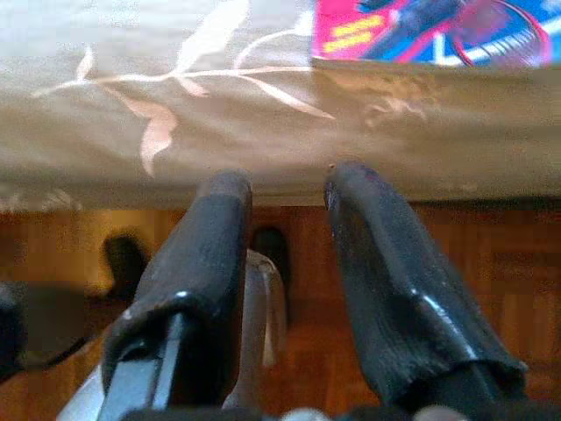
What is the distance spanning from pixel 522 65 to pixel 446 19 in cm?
5.5

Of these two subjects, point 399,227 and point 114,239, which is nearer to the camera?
point 399,227

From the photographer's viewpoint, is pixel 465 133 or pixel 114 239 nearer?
pixel 465 133

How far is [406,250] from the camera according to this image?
0.06 m

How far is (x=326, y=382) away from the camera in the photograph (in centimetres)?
74.4

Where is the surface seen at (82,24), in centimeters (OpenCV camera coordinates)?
(-12.6, -11.8, 22.5)

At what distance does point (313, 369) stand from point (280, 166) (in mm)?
625

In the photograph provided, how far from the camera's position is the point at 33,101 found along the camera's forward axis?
233mm

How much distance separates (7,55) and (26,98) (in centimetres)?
2.8

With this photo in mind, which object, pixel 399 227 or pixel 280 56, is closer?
pixel 399 227

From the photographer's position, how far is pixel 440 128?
228 millimetres

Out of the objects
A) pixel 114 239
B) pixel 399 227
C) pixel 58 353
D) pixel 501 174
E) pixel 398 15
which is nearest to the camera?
pixel 399 227

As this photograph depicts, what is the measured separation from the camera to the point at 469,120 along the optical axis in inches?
8.94

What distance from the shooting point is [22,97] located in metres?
0.23

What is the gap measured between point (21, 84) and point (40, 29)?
38mm

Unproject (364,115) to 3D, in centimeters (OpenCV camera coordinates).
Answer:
(5.6, -6.0, 22.6)

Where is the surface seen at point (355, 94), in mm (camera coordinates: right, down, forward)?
(50, -73, 223)

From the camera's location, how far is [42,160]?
255 millimetres

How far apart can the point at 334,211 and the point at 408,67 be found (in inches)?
6.69

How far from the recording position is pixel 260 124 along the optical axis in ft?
0.77

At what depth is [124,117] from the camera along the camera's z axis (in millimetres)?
236

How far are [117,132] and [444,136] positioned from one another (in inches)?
8.81

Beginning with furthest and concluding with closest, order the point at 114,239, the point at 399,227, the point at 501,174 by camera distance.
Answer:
the point at 114,239
the point at 501,174
the point at 399,227
